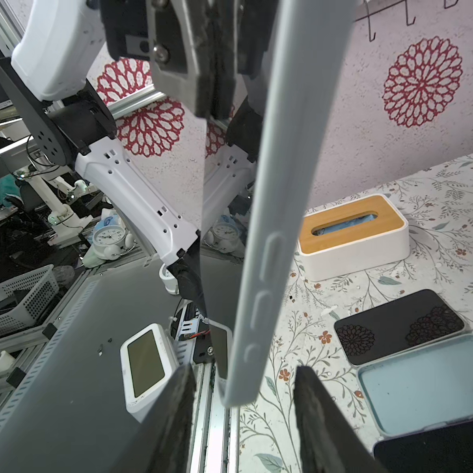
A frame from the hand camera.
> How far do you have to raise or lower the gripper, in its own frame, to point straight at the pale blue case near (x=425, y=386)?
down 19.1 cm
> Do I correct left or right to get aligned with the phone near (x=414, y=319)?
right
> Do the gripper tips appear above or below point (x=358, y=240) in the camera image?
below
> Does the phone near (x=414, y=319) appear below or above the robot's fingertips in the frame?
above
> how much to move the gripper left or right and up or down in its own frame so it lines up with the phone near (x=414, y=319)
right 22.6 cm and down 16.9 cm
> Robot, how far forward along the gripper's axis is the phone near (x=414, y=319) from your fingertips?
20.8 cm
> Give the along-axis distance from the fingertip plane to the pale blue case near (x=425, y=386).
13.2 cm
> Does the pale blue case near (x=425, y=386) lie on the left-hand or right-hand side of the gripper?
right
